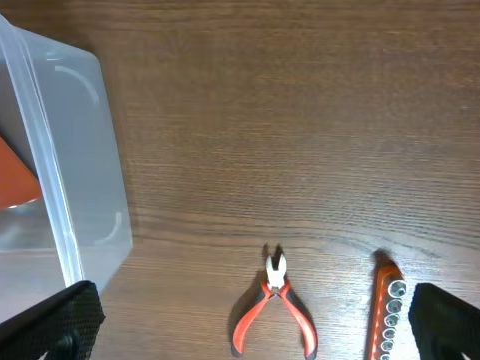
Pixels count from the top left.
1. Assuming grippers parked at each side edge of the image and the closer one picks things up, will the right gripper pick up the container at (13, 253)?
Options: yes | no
no
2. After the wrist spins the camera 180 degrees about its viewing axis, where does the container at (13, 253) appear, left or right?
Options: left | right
right
